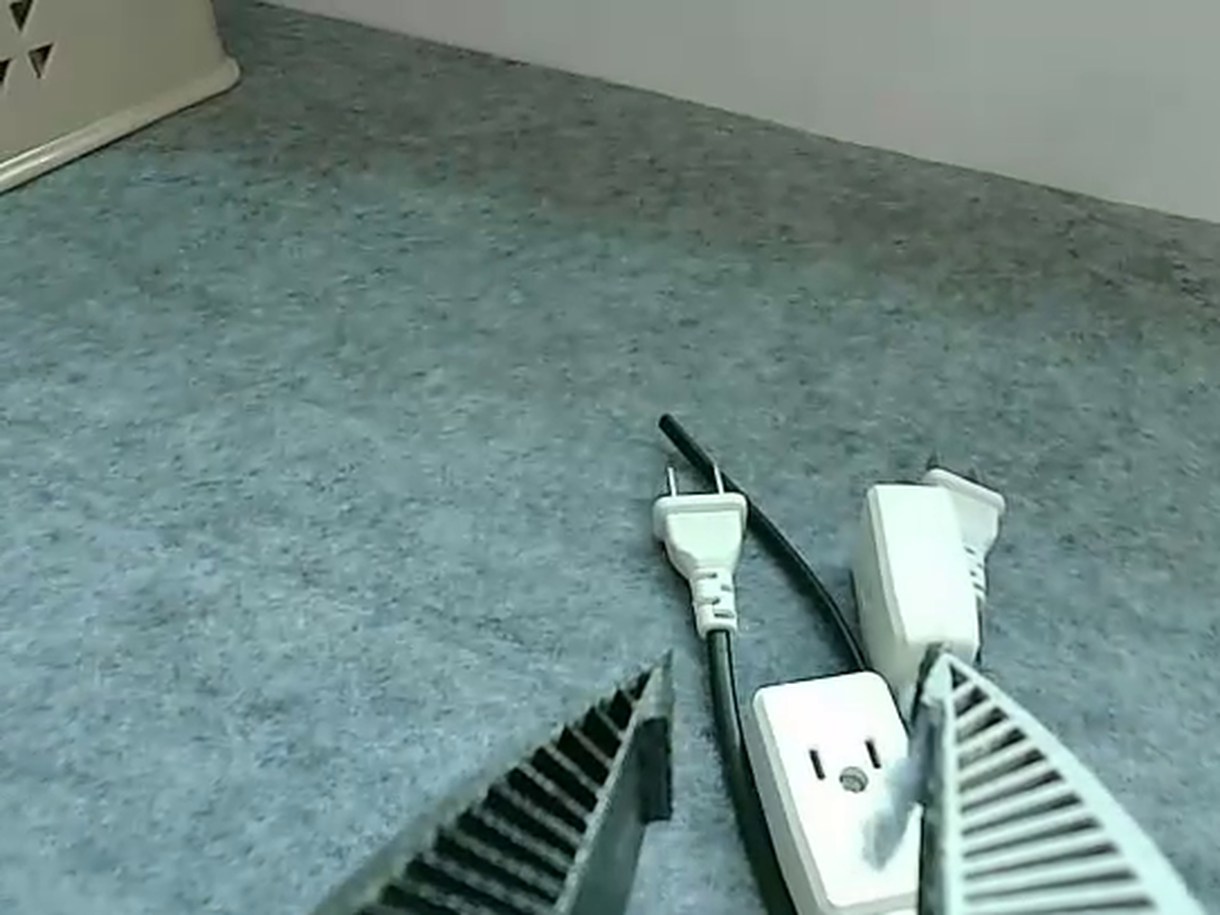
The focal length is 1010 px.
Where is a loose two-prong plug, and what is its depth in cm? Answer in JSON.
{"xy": [702, 540], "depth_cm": 23.9}
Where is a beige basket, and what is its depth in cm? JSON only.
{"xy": [90, 79], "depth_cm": 35.4}
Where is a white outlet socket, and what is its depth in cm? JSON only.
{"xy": [832, 799], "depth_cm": 18.3}
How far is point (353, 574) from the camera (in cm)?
23.6
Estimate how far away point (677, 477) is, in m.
0.269
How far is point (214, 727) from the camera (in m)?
0.207
